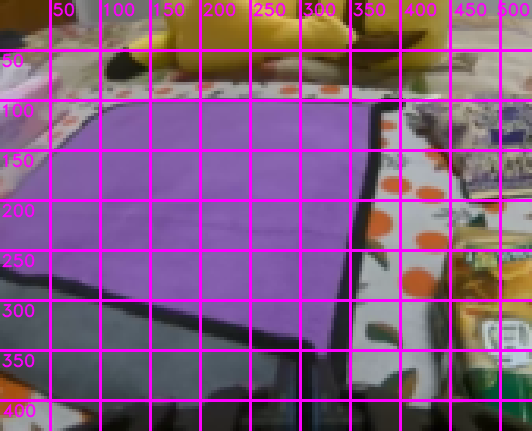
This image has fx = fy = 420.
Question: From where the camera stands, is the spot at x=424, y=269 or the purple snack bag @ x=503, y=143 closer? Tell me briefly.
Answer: The spot at x=424, y=269, it seems.

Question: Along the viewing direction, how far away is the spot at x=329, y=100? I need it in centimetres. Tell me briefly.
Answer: About 39.0 cm from the camera.

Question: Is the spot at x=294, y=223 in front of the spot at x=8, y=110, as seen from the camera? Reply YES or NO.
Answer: YES

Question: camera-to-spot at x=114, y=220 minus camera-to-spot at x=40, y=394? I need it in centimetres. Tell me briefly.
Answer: Approximately 9.9 cm.

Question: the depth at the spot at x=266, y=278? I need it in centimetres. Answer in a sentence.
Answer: I'd say 21.7 cm.

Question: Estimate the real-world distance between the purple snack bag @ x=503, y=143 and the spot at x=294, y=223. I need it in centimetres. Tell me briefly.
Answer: Best guess: 16.1 cm.

